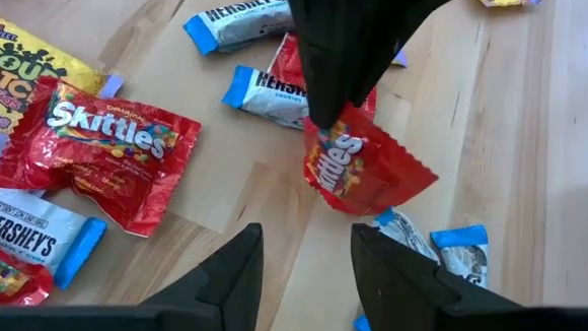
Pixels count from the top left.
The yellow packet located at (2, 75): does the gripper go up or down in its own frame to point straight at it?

Up.

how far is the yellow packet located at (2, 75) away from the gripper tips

16.9 cm.

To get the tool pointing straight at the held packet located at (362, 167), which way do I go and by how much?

Right: 2.6 cm, then up: 1.1 cm.

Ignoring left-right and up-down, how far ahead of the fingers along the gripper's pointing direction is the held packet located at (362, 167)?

4.1 cm.

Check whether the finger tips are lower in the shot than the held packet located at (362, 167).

Yes.

